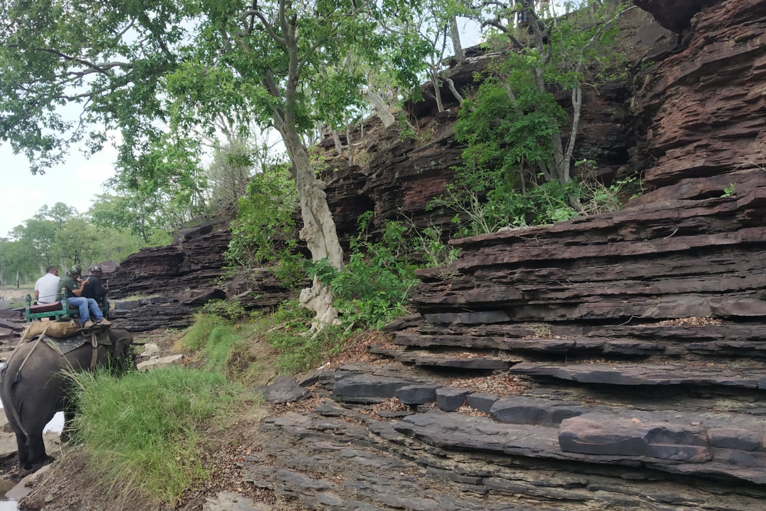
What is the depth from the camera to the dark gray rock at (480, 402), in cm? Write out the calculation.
Edges: (466, 398), (498, 398)
True size across the line of sight ≈ 32.9 cm
Size in the image = 498 - 466 = 32 px
Focal length ≈ 500 px
Depth = focal length × true size / size in the image = 500 × 32.9 / 32 = 514.1 cm
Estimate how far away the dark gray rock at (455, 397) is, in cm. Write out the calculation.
Edges: (435, 391), (471, 391)
True size across the line of sight ≈ 37.4 cm
Size in the image = 471 - 435 = 36 px
Depth = focal length × true size / size in the image = 500 × 37.4 / 36 = 519.4 cm
